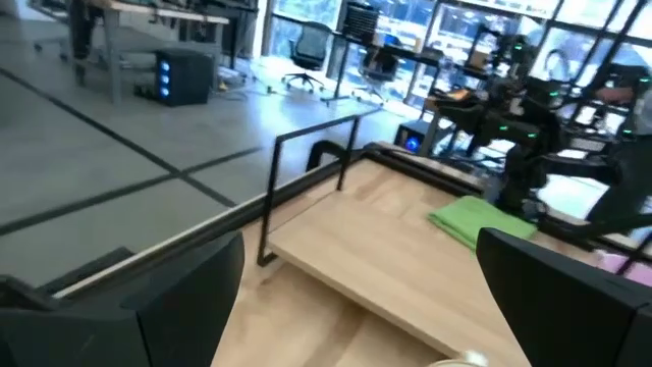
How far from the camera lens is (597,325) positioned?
0.064 m

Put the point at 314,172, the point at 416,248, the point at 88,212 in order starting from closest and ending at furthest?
the point at 416,248 < the point at 314,172 < the point at 88,212

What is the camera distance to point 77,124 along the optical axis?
8.224 feet

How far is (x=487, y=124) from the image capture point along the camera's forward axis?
0.608 metres

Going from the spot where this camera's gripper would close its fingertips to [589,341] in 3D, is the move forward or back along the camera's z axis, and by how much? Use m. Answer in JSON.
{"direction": "back", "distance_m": 0.043}

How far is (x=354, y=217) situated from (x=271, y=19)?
5195 millimetres

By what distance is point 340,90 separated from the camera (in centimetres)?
468.4

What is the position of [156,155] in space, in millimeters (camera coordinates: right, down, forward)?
(-1241, -226, 2356)

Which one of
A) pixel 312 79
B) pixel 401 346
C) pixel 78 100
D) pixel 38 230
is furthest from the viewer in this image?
pixel 312 79

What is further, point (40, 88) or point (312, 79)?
point (312, 79)

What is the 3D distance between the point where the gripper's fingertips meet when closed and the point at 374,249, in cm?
35.5

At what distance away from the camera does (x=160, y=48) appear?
3.009 metres

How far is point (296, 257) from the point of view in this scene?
40.3 cm

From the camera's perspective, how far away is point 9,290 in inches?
11.42

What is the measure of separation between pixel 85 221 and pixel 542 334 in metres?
2.017

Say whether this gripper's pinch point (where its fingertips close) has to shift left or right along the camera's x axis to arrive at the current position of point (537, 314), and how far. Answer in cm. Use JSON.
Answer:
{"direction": "right", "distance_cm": 4.1}

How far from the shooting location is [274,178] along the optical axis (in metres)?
0.377

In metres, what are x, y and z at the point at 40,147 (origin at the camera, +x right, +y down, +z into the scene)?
(-1.873, -0.257, 2.113)

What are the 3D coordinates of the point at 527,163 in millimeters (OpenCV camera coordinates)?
(417, -49, 691)

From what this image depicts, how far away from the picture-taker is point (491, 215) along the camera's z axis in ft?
2.299

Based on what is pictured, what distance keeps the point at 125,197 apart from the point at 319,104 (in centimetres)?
315.6

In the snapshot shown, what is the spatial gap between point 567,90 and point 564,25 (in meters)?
3.439

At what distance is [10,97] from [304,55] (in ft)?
10.703

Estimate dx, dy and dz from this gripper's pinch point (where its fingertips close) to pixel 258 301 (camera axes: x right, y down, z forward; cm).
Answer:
(-9.3, 11.4, 27.3)

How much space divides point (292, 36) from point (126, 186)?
374.1 centimetres

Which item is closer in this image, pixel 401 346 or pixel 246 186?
pixel 401 346
